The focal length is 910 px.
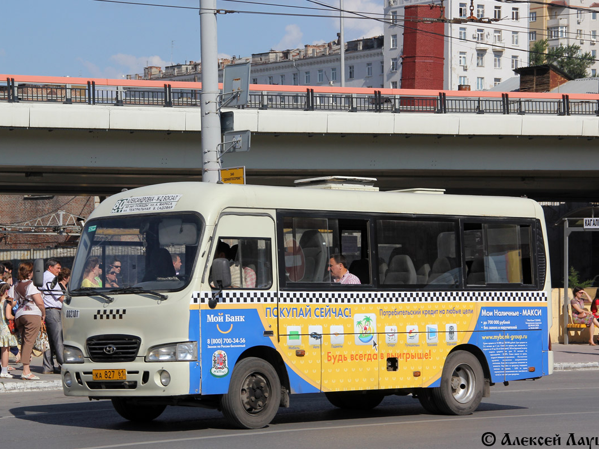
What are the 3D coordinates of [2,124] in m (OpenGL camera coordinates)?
(-8.67, 2.91, -26.50)

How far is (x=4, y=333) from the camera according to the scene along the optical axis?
15.0 meters

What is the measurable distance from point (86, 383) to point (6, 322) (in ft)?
20.6

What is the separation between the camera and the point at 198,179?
35.0 metres

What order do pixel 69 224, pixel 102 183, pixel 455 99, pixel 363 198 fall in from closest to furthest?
1. pixel 363 198
2. pixel 455 99
3. pixel 102 183
4. pixel 69 224

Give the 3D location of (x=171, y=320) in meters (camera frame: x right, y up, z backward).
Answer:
(-1.30, -0.97, -9.22)

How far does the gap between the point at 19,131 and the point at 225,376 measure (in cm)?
2036

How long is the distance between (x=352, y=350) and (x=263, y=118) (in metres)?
19.4

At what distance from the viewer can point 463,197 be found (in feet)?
39.6

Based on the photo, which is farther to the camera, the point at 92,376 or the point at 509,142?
the point at 509,142

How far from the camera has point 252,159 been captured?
30443 millimetres

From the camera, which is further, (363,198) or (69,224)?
(69,224)

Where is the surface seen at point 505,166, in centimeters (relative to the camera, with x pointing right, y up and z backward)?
(748, 209, -3291)

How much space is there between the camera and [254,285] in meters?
9.84

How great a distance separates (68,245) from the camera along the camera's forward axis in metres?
56.2

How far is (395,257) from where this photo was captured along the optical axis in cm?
1106

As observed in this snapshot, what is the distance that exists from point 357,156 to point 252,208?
2142 centimetres

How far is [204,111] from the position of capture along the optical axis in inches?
621

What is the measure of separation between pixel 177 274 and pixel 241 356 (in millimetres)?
1136

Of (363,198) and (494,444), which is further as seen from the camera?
(363,198)

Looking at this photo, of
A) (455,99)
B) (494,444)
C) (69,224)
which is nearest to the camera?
(494,444)

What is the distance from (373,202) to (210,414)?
336 centimetres

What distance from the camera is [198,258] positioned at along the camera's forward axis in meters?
9.44
